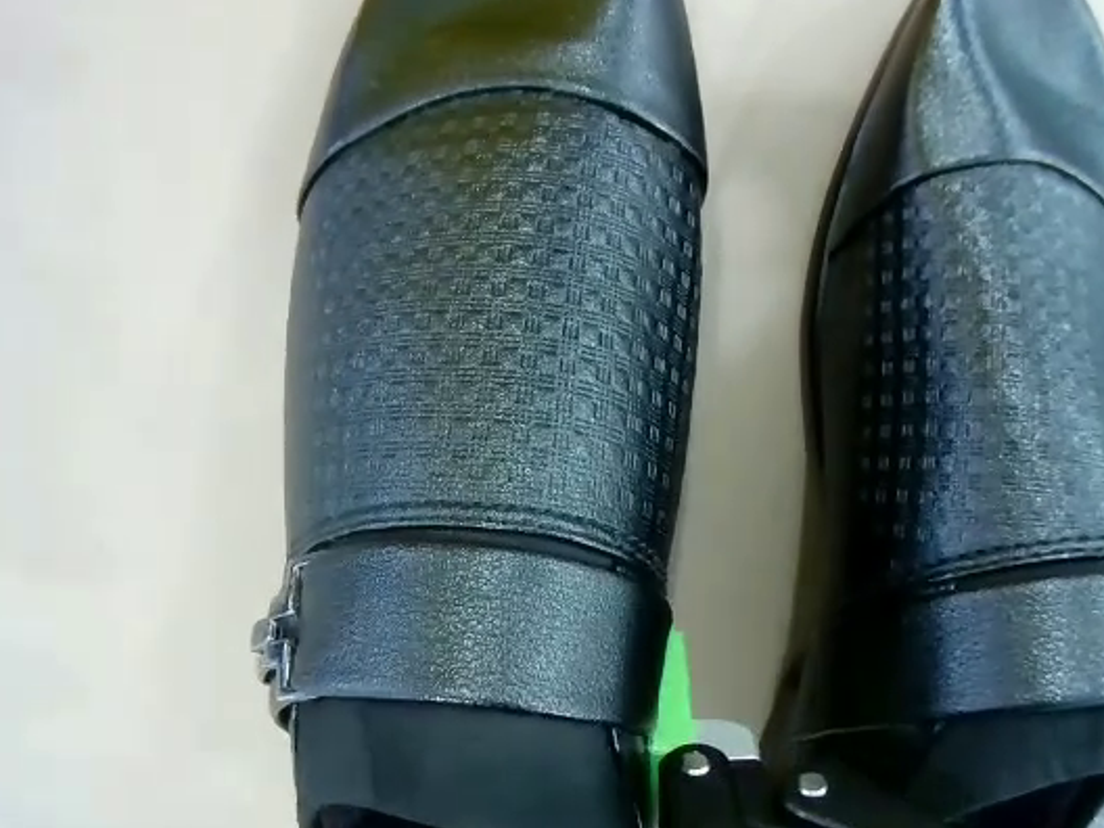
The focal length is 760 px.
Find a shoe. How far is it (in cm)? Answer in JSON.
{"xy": [496, 285], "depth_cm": 11.4}
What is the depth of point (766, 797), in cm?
9.9
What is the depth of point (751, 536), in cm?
19.2
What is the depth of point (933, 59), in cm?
13.0
